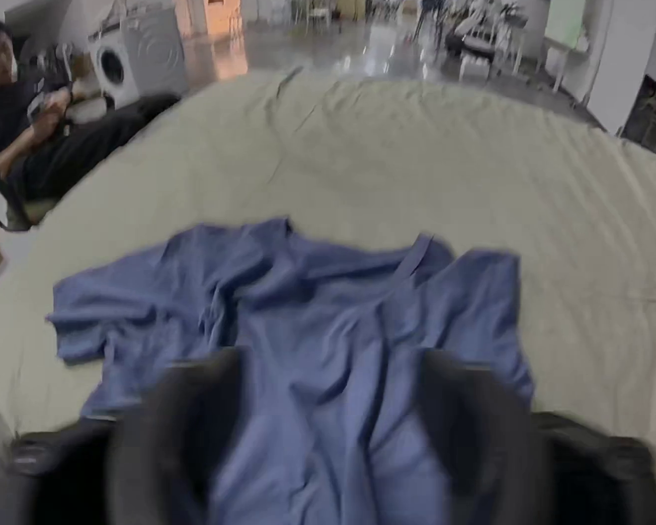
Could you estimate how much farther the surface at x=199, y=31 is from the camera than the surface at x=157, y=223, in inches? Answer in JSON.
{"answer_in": 177.3}
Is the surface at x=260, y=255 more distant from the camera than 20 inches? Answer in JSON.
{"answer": false}
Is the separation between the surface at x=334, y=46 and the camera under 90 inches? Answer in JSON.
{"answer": false}
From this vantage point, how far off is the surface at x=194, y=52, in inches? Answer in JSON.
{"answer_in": 143.1}
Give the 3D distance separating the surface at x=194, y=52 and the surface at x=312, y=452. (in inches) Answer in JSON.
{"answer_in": 219.9}
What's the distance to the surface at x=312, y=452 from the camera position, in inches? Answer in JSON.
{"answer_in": 7.5}
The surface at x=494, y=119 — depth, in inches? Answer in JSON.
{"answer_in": 22.2}
